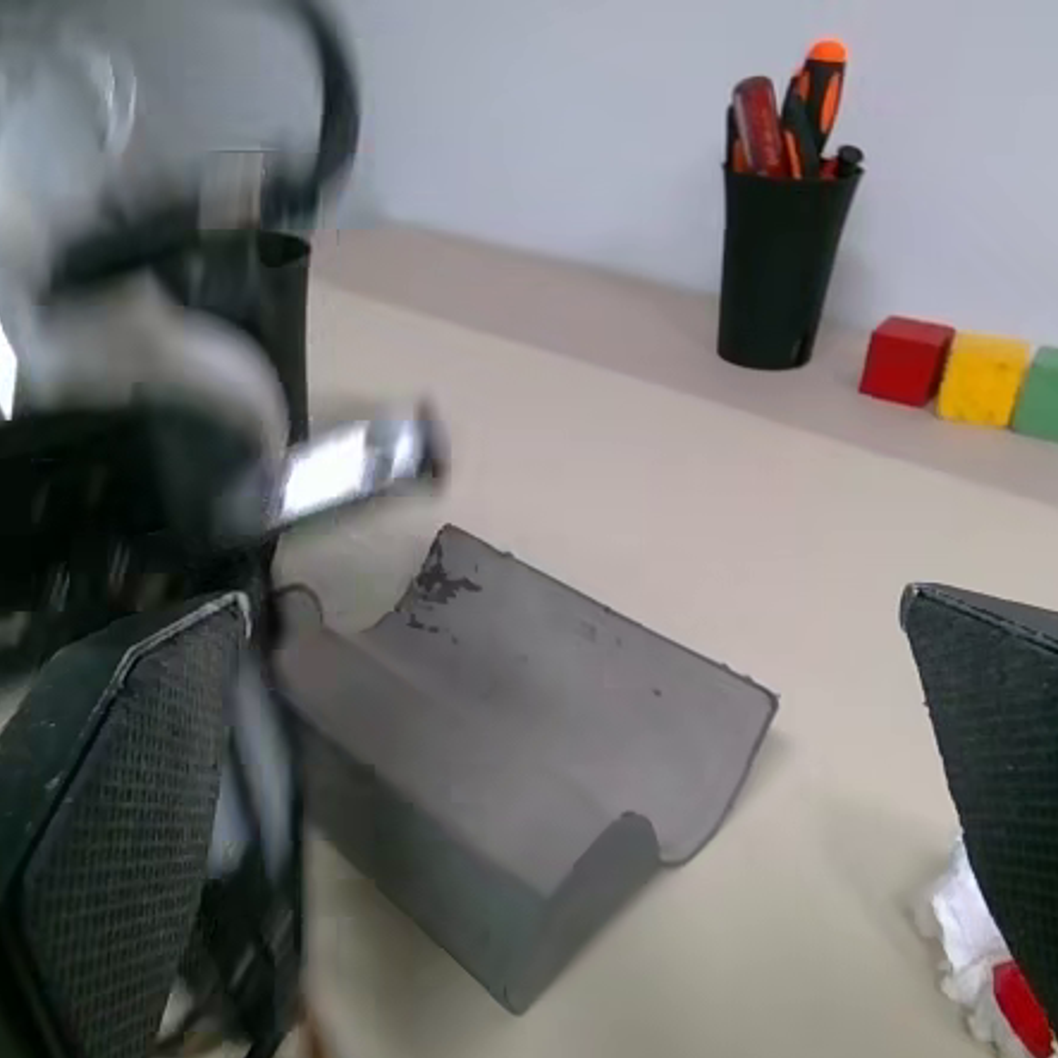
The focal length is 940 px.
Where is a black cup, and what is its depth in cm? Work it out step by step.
Location: (758, 328)
Endpoints: (784, 370), (792, 179)
Size in pixels = √((792 - 784)² + (370 - 179)²) = 191 px
Real size ≈ 11.5 cm
Depth = focal length × real size / size in pixels = 940 × 11.5 / 191 = 56.6 cm
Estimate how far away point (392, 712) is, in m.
0.279
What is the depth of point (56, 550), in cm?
16.8
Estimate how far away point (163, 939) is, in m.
0.077
